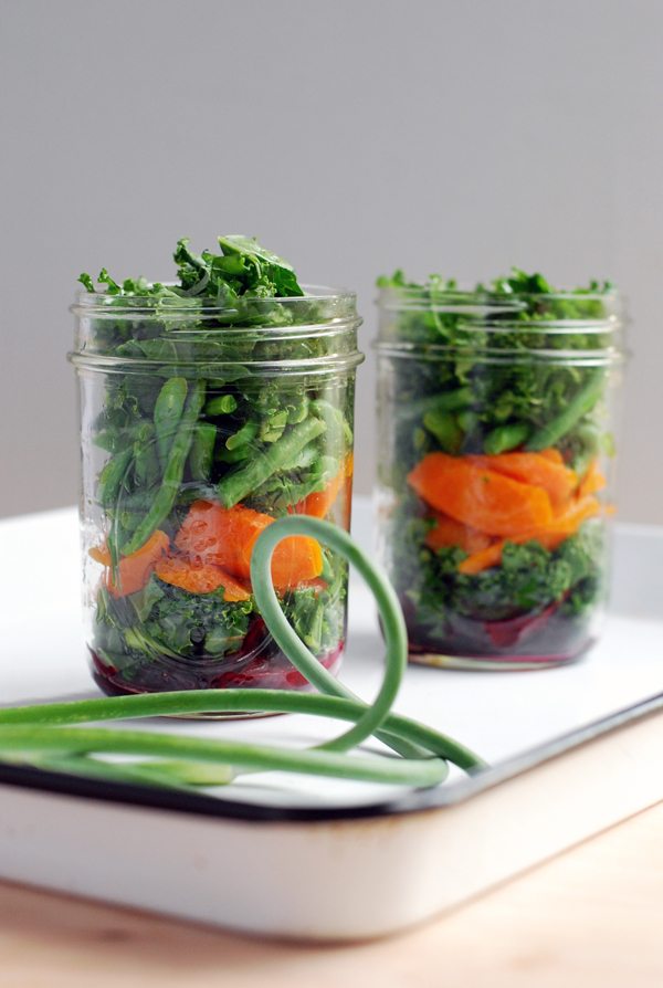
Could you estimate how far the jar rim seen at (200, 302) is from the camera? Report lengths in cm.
About 52.3 cm.

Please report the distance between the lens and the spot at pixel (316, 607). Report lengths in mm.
The depth is 544 mm.

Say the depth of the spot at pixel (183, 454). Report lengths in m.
Estimated at 0.520 m.

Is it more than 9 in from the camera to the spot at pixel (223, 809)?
yes

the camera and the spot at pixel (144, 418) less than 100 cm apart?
yes

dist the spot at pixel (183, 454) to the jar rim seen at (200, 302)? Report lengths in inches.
Looks like 1.8 in.

